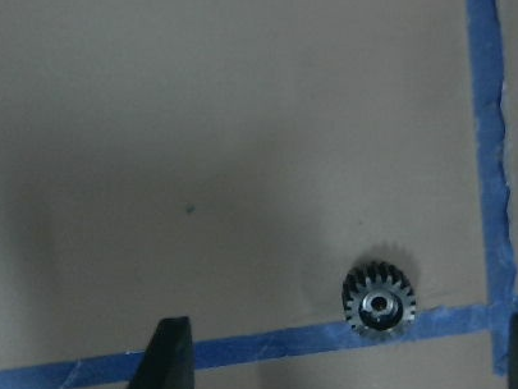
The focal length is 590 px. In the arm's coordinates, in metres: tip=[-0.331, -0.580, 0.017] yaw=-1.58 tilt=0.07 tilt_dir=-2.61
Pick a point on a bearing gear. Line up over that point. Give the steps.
Bearing gear: at (377, 297)
Where the gripper would land: (340, 301)
Gap right in the picture ≈ 0.012 m
Gap up in the picture ≈ 0.001 m
Picture right, in the arm's axes = (cos(yaw), sin(yaw)) = (cos(-1.58), sin(-1.58)) = (-0.009, -1.000)
Picture up, in the arm's axes = (-sin(yaw), cos(yaw)) = (1.000, -0.009)
Move = gap right * picture right + gap up * picture up = 0.012 * (-0.009, -1.000) + 0.001 * (1.000, -0.009) = (0.001, -0.012) m
Goal = tip + move = (-0.331, -0.580) + (0.001, -0.012) = (-0.330, -0.592) m
Distance to move = sqrt(0.001^2 + (-0.012)^2) = 0.012 m
Lined up already (within 0.02 m)? 0.012 < 0.02, so yes
